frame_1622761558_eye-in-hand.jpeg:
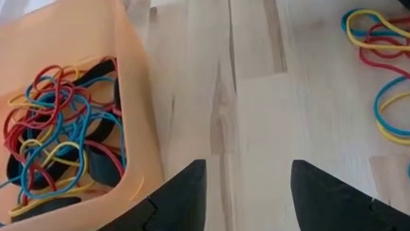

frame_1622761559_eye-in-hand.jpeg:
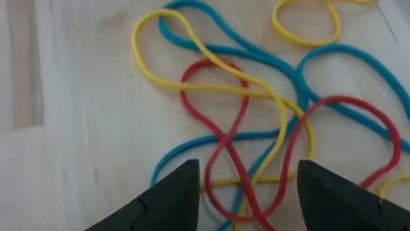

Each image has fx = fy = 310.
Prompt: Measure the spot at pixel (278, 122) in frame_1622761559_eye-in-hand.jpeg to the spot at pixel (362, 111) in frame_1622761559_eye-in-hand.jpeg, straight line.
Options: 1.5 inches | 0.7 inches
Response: 1.5 inches

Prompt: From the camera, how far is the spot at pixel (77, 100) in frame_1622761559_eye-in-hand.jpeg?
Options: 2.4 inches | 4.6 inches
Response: 4.6 inches

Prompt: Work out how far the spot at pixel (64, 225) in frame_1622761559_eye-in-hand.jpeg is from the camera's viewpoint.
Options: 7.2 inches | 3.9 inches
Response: 3.9 inches

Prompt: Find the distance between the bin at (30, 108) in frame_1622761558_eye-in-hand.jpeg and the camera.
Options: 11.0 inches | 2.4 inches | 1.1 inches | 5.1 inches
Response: 11.0 inches

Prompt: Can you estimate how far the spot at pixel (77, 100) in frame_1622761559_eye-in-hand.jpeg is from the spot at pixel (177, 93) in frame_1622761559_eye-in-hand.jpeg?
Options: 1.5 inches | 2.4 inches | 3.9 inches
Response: 1.5 inches

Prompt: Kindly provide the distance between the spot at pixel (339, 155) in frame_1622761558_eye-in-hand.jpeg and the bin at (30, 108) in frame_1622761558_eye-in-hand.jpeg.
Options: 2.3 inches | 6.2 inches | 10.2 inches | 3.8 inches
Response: 10.2 inches

